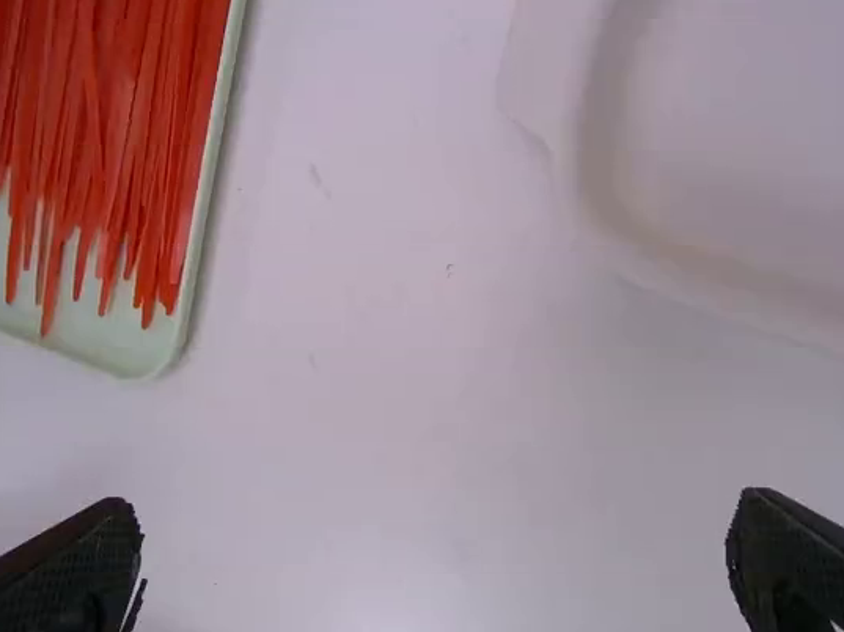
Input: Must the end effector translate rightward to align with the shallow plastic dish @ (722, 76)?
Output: yes
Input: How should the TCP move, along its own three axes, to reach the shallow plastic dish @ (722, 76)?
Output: right: 4.2 inches / up: 1.9 inches / forward: 6.8 inches
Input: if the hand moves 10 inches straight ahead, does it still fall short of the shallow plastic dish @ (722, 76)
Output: no
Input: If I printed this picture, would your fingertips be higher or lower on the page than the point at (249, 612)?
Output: higher
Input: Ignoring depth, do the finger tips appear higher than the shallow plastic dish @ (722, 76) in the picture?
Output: no
